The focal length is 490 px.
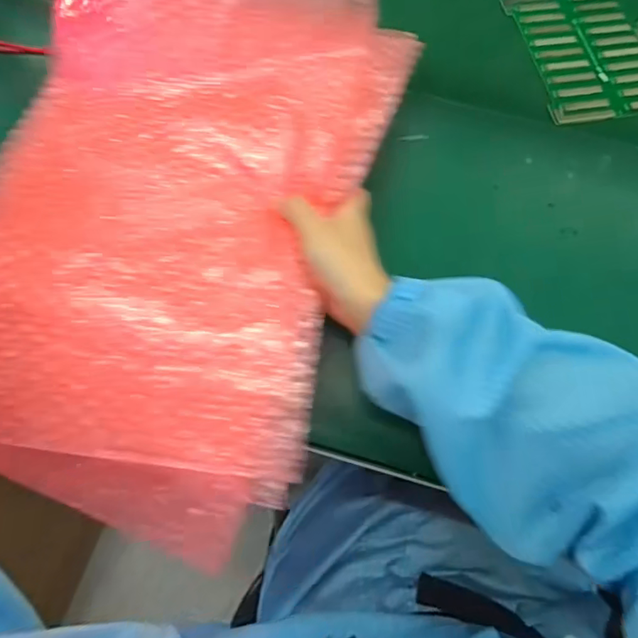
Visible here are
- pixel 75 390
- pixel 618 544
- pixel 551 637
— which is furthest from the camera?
pixel 551 637

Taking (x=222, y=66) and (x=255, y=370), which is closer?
(x=255, y=370)

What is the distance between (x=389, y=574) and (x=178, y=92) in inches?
18.17

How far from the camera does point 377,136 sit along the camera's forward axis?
381mm

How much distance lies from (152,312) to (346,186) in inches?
6.55

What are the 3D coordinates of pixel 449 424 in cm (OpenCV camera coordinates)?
(7.7, 6.0, 29.6)

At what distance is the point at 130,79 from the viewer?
390mm

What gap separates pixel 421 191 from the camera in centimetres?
50.4

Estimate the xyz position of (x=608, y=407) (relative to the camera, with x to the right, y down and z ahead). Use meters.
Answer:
(0.169, 0.050, 0.283)

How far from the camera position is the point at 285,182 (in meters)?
0.372

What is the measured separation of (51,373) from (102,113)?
20.1 centimetres

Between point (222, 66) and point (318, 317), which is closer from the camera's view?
point (318, 317)

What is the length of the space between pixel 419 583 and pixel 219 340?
0.990ft

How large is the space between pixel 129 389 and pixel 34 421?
6.2 cm

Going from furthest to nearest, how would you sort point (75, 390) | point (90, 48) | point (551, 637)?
point (551, 637), point (90, 48), point (75, 390)

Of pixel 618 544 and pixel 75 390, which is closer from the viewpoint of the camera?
pixel 618 544

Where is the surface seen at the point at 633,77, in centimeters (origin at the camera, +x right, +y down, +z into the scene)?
(34.9, -26.8, 49.1)

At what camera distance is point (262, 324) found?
32.8 centimetres

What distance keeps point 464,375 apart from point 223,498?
164mm

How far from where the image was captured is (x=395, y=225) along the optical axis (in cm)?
51.6

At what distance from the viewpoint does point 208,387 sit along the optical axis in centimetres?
32.1

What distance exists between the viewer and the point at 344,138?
0.371m

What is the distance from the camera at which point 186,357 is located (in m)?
0.323
